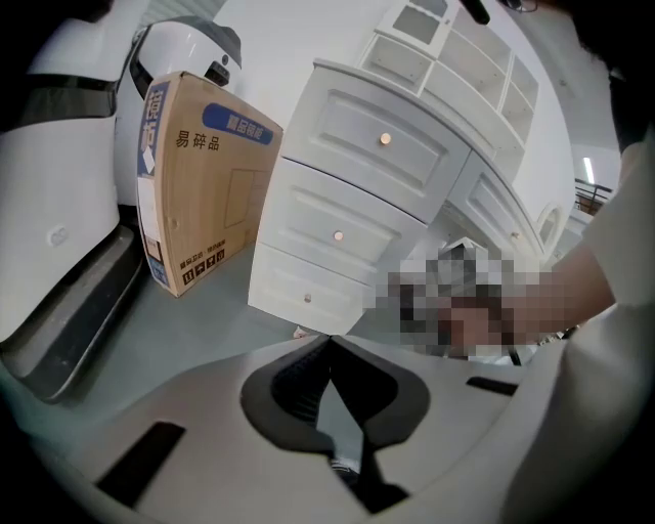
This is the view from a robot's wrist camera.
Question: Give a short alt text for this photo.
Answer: A wrist camera view of a cardboard box beside white furniture, with a dark gripper in front.

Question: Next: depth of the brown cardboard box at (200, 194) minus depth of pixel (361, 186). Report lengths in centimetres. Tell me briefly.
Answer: 7.1 cm behind.

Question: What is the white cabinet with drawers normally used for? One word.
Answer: Storage

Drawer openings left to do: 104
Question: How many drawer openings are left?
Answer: 104 drawer openings

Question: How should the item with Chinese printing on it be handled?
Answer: Keep upright, grip both sides

